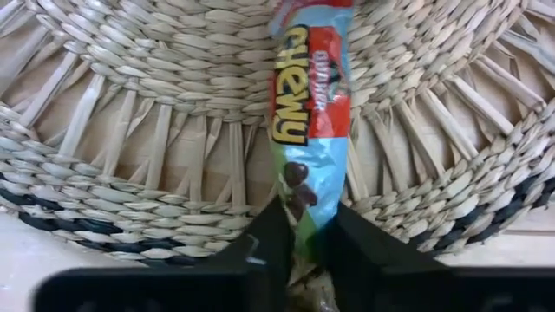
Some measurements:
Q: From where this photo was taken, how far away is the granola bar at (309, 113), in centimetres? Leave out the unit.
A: 8
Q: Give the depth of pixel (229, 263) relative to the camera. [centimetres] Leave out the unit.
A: 6
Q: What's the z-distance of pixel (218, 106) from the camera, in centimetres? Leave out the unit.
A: 11
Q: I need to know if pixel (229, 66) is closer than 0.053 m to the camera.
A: No.
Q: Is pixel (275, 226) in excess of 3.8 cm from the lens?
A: Yes.
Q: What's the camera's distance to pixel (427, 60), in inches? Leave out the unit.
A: 4
